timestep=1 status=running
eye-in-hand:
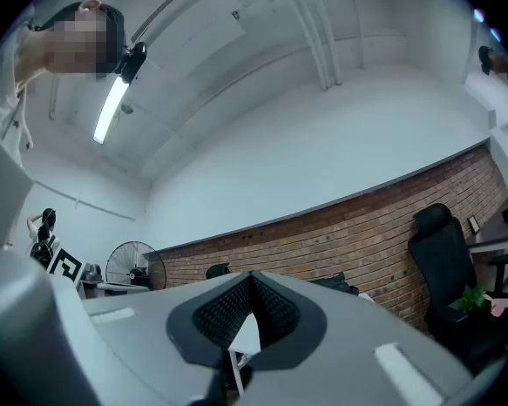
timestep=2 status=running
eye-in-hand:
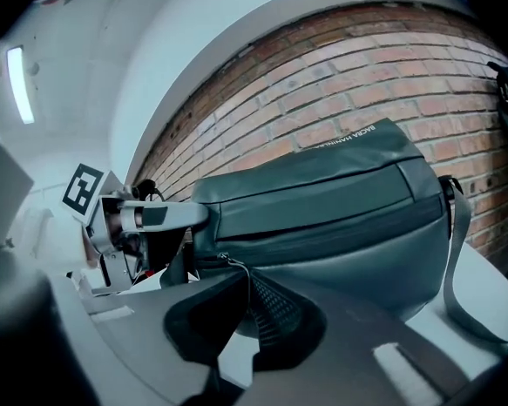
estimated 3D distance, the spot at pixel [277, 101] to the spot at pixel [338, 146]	12 in
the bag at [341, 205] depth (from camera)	4 in
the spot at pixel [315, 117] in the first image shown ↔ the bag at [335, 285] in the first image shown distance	57 in
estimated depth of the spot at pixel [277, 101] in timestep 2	13 in
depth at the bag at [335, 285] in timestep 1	23 in
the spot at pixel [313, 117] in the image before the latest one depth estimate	45 in
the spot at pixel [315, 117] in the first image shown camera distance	45 in
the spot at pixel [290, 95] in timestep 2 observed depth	12 in
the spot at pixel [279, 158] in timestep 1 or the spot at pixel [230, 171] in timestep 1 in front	The spot at pixel [279, 158] in timestep 1
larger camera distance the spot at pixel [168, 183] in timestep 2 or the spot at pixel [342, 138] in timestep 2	The spot at pixel [168, 183] in timestep 2
